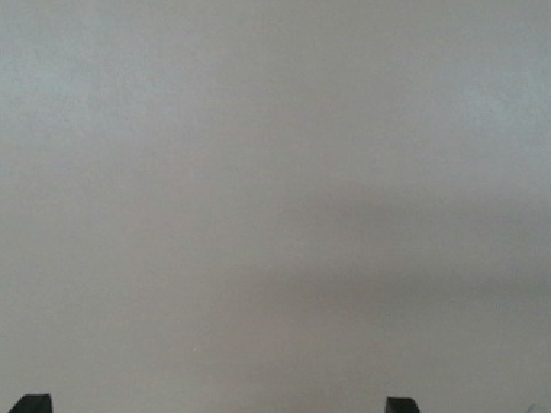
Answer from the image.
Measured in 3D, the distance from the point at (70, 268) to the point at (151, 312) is 0.10 meters.
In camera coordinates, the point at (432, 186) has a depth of 0.65 meters.
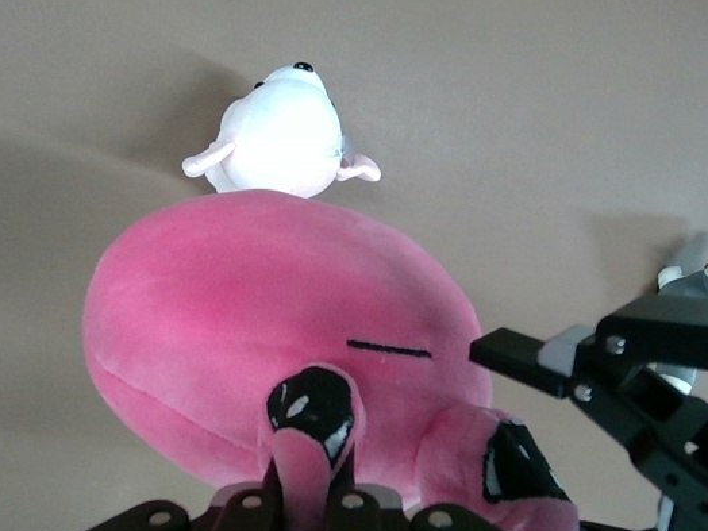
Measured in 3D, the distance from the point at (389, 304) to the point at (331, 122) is 0.27 meters.
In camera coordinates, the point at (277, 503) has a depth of 0.12 meters.
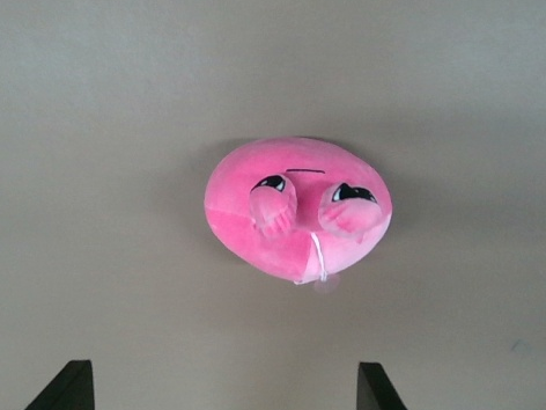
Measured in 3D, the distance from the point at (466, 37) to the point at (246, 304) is 0.41 meters.
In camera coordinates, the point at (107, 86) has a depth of 0.51 meters.
